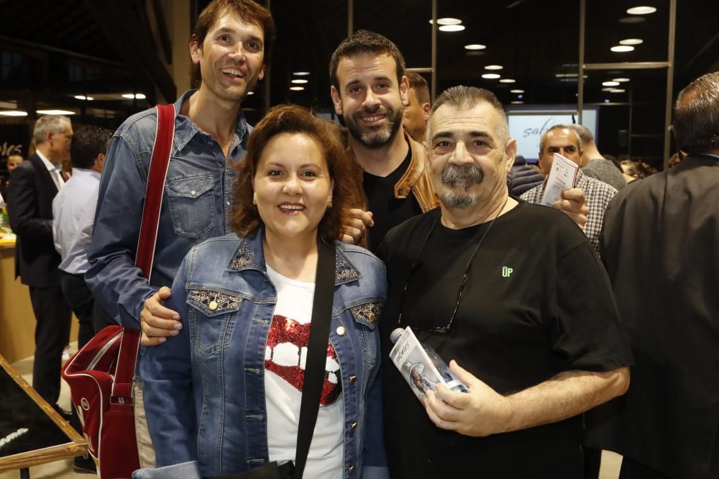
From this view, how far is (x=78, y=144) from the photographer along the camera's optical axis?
168 inches

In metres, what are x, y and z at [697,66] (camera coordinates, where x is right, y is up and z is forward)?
(4.39, 2.25, 8.76)

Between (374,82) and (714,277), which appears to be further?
(374,82)

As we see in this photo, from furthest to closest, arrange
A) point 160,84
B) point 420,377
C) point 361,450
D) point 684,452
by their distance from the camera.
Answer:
point 160,84 → point 684,452 → point 361,450 → point 420,377

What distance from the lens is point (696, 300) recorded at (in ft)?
6.24

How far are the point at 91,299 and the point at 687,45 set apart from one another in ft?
26.0

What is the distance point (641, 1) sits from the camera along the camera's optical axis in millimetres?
8758

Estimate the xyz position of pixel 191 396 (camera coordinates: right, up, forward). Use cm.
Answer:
(-41, -38, 165)

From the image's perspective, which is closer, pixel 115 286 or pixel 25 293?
pixel 115 286

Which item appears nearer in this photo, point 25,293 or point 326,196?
point 326,196

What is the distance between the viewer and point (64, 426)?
172cm

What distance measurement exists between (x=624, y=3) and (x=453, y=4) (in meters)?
2.21

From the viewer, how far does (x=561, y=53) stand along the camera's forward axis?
359 inches

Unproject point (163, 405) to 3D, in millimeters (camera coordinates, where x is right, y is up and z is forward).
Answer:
(-457, -387, 1592)

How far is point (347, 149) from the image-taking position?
240 centimetres

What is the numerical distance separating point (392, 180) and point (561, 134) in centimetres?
228

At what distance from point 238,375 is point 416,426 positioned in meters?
0.44

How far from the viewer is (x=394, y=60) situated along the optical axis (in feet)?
7.64

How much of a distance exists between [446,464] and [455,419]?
27cm

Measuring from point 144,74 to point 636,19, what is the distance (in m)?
6.24

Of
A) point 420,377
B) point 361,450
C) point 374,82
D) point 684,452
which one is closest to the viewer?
point 420,377

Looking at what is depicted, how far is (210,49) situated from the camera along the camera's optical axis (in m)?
2.06

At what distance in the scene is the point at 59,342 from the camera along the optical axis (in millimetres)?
4409
